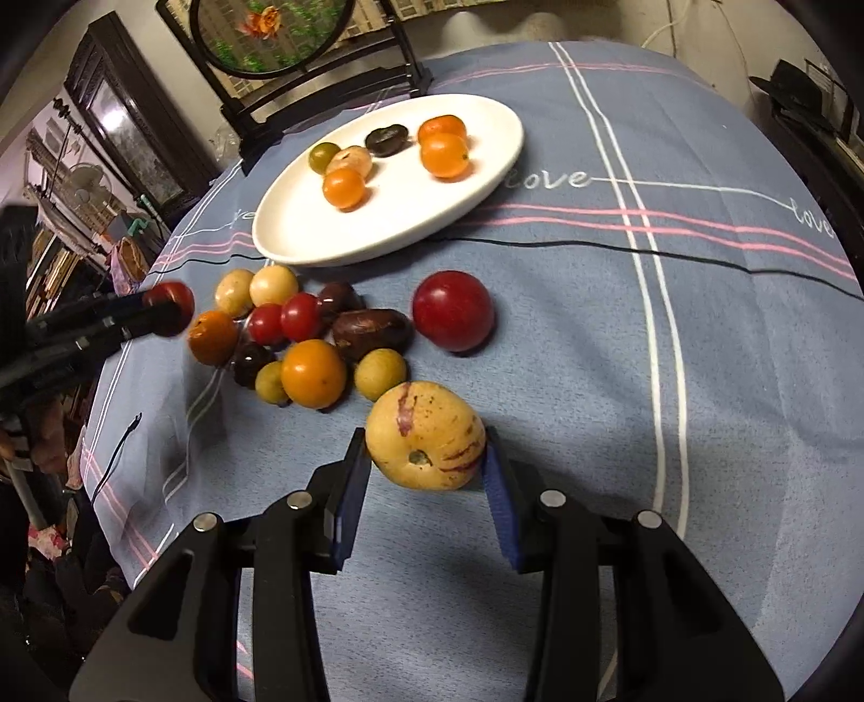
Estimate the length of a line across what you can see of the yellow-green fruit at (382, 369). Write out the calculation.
True size ≈ 2.8 cm
Opposite edges: (356, 387), (401, 357)
Size in pixels = √((401 − 356)² + (387 − 357)²) = 54 px
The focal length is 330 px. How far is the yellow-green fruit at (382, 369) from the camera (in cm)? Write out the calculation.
Distance from the camera = focal length × true size ÷ size in pixels = 330 × 2.8 ÷ 54 = 17.1 cm
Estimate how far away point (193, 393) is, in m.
0.23
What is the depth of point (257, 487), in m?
0.17
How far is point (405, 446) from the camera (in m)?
0.10
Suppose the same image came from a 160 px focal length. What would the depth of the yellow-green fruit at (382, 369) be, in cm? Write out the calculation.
Distance from the camera = focal length × true size ÷ size in pixels = 160 × 2.8 ÷ 54 = 8.3 cm
